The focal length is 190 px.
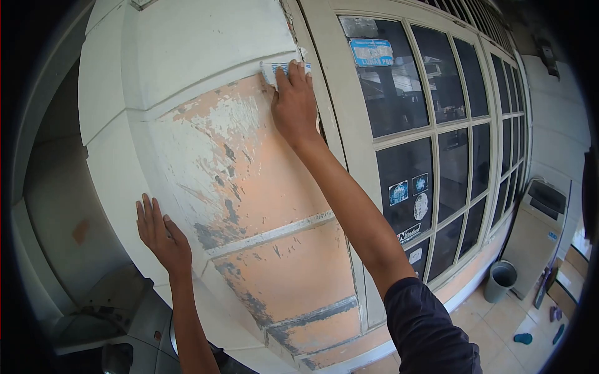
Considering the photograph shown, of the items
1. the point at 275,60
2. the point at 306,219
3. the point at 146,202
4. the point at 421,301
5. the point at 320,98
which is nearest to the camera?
the point at 421,301

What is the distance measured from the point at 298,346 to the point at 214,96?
2.836 feet

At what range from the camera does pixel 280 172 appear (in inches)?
14.11

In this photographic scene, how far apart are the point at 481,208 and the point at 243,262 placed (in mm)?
1105

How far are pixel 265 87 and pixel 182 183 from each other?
0.783ft

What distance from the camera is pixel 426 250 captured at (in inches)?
23.48

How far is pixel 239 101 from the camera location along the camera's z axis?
0.298 meters

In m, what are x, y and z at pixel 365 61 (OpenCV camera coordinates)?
(0.136, -0.300, 0.339)

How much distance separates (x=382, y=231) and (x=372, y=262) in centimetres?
5.0

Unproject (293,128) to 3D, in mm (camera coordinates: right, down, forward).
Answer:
(-17, -101, 281)

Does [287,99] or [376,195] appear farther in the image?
[376,195]

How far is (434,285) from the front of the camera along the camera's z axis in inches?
29.13

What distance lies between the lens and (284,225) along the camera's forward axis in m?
0.399

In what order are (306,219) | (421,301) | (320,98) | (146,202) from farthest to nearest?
(306,219) > (320,98) > (146,202) > (421,301)

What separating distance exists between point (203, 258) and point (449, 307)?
162.4cm

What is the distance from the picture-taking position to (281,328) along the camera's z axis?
53.0cm

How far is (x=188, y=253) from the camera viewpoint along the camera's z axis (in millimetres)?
282

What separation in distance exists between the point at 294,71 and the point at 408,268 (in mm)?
365

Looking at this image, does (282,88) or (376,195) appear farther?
(376,195)

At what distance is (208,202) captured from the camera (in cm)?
34.3

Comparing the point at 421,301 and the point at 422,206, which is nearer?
the point at 421,301

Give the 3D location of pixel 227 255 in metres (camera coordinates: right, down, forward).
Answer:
(-0.175, 0.136, 0.393)

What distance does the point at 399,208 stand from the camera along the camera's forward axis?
0.493 meters
